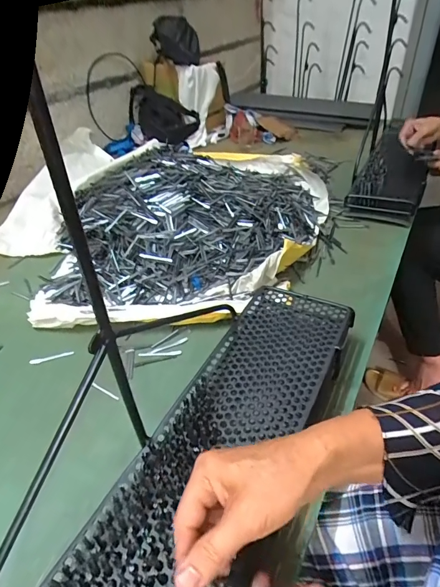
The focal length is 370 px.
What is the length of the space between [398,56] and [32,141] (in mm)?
1827

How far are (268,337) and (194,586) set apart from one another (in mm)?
321

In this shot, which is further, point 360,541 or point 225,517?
point 360,541

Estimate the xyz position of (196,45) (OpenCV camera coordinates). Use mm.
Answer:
(-83, -854, 1272)

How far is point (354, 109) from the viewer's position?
1417 mm

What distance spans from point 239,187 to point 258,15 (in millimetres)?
1704

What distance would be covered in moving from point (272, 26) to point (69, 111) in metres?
1.465

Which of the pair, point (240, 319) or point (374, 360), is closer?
point (240, 319)

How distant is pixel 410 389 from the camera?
115.2 centimetres

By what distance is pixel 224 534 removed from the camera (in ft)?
0.795

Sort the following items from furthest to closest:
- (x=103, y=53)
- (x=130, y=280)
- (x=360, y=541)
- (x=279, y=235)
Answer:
(x=103, y=53)
(x=279, y=235)
(x=130, y=280)
(x=360, y=541)

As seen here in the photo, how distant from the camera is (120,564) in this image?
307mm

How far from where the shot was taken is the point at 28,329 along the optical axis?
651 millimetres

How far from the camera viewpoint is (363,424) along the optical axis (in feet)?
0.918

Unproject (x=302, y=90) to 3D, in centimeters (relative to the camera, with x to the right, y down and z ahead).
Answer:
(53.4, -131.1, 238.6)

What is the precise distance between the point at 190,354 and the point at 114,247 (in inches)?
12.77

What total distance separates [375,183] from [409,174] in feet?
0.393

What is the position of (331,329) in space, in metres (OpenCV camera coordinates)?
(0.154, 0.050, 0.512)

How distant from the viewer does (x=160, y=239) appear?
0.787 m

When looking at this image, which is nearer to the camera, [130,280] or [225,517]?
[225,517]

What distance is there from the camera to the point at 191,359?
0.573 metres

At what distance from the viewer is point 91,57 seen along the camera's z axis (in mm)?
1226

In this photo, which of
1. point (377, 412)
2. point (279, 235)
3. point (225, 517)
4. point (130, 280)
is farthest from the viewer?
point (279, 235)
